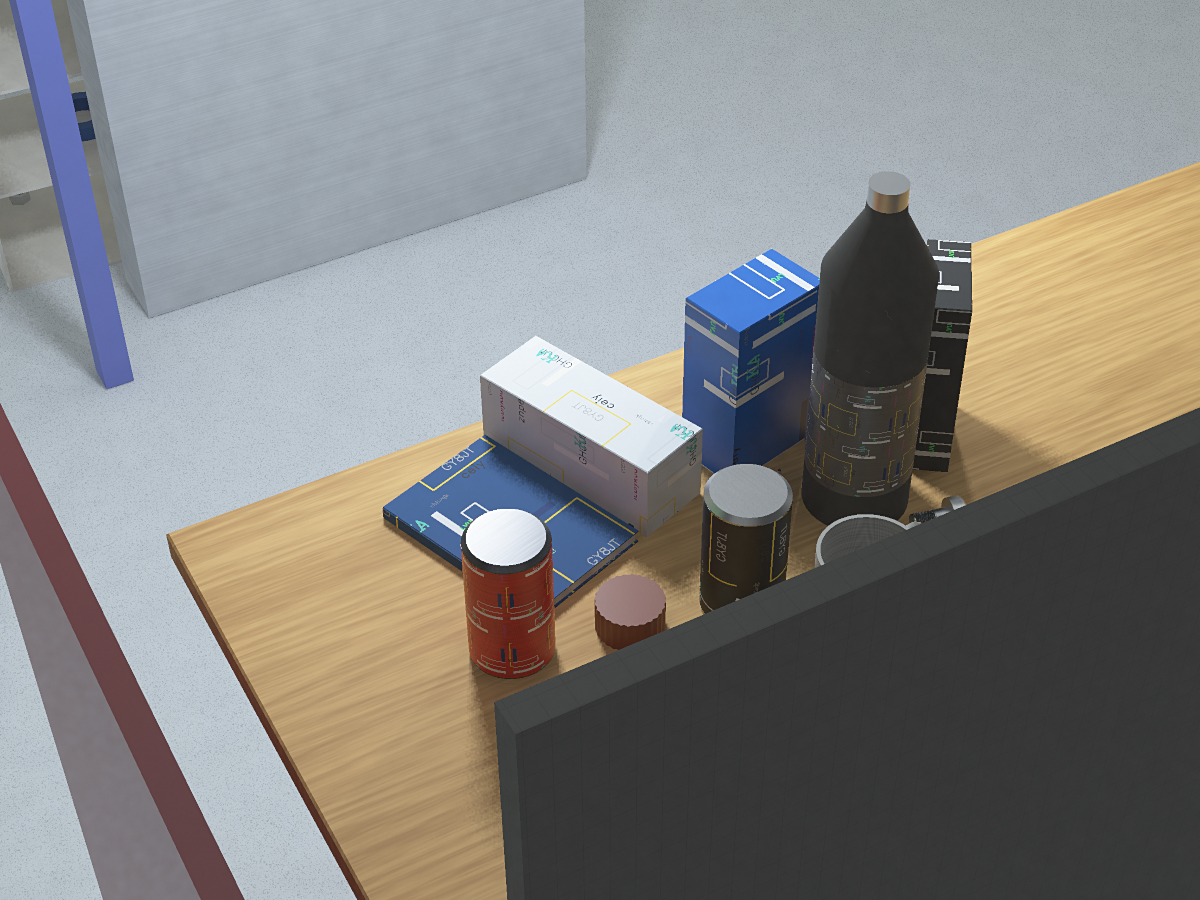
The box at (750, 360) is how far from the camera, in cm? 155
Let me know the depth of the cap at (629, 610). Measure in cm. 149
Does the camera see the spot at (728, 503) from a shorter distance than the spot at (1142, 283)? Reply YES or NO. YES
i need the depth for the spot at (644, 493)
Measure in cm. 156
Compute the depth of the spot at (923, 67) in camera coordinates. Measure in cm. 375
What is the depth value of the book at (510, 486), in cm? 162
